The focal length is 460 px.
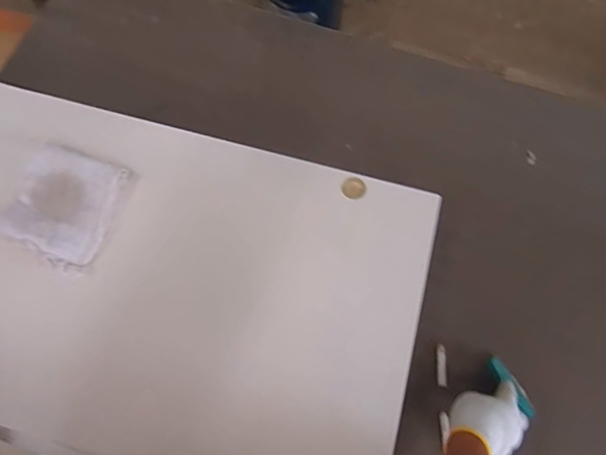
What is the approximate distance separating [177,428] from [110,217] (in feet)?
0.956

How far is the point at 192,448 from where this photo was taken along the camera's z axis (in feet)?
1.904

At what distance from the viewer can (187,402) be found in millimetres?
604

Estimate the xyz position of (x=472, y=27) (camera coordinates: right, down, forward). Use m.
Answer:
(0.617, -0.724, 1.761)

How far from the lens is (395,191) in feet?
2.108

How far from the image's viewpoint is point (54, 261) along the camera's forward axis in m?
0.554

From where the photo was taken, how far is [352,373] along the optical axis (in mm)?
576

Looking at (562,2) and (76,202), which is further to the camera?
(562,2)

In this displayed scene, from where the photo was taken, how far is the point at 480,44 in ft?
5.705

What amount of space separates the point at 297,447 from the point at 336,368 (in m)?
0.109

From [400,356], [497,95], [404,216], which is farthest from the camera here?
[497,95]

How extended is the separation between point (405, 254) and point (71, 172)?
45.4 centimetres

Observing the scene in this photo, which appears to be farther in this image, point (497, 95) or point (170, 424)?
point (497, 95)

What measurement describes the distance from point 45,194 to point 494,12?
1731mm

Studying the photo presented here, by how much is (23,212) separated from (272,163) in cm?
33.6

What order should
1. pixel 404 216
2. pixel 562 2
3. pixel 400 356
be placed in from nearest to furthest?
pixel 400 356, pixel 404 216, pixel 562 2

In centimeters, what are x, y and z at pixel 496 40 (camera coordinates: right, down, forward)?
(69.6, -66.8, 173.7)

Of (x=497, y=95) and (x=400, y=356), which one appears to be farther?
(x=497, y=95)

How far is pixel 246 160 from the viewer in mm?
667

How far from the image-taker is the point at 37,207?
1.926ft

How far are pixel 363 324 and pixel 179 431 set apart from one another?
0.928ft

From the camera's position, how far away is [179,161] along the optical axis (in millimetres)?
650

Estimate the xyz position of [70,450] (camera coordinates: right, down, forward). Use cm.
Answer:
(-29.6, 28.4, 55.4)
